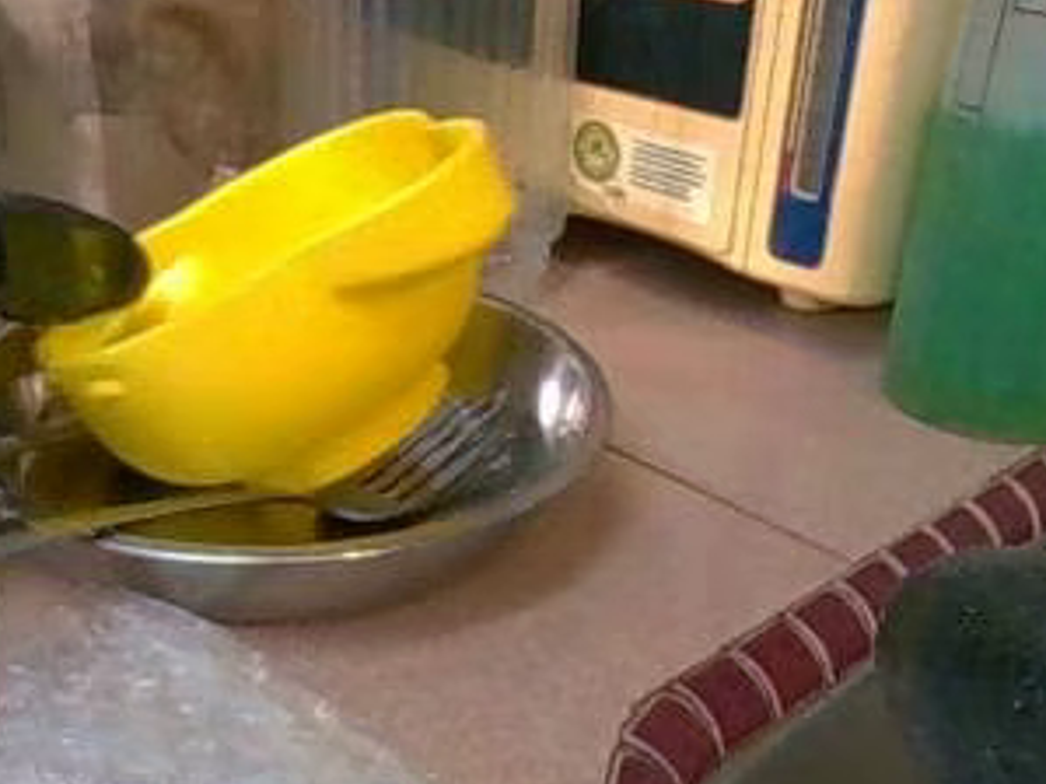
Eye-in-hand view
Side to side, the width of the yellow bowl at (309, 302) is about 10.4 cm.
